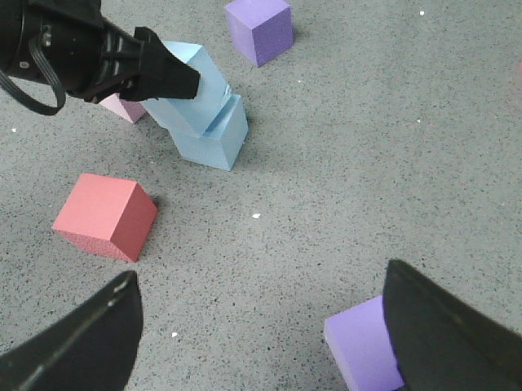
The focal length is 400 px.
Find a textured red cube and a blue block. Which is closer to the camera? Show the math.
Textured red cube: at (106, 217), depth ~ 36.7 cm
Blue block: at (214, 150), depth ~ 41.8 cm
Compare the depths: 36.7 < 41.8
Answer: textured red cube
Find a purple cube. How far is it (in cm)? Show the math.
Pixel: (259, 24)
Endpoints: (230, 34), (292, 29)
Apparent size = sqrt((292 - 230)**2 + (34 - 29)**2) = 62 px
Physical size ~ 8.0 cm
Depth = focal length * physical size / apparent size = 400 * 8.0 / 62 = 51.6 cm
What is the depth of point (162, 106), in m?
0.355
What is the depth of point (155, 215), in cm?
43.0
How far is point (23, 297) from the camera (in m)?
0.402
